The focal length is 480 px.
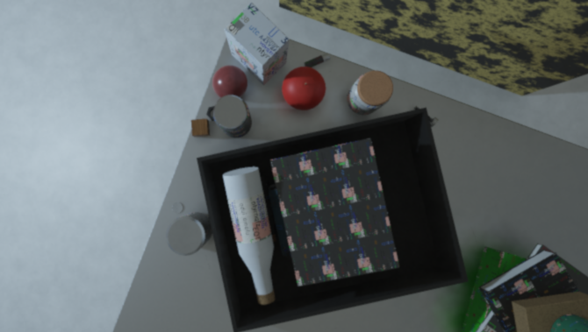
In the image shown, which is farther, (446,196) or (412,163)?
(412,163)

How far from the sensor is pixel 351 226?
793 millimetres

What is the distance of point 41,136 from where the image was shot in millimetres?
1668

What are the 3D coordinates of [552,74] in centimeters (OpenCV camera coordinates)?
(77.6, -27.8, 149.1)

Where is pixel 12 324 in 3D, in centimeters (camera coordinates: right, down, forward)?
(-98.6, 55.8, 164.3)

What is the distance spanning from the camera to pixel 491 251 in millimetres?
916

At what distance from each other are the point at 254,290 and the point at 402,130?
1.382 ft

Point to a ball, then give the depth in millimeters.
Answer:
(230,81), 868 millimeters

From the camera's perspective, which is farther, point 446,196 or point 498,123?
point 498,123

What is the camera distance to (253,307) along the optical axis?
3.018 ft

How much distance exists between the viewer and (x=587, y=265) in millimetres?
959

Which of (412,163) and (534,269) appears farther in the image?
(412,163)

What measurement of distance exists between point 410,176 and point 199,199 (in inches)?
16.12

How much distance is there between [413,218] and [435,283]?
0.489 ft

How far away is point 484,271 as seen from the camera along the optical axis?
92.3cm

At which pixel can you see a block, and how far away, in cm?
(200, 127), 89.8 cm

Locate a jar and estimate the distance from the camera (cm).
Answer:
[233, 116], 78.2 cm

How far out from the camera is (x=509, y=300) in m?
0.824

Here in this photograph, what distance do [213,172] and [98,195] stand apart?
927 mm

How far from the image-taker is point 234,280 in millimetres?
918
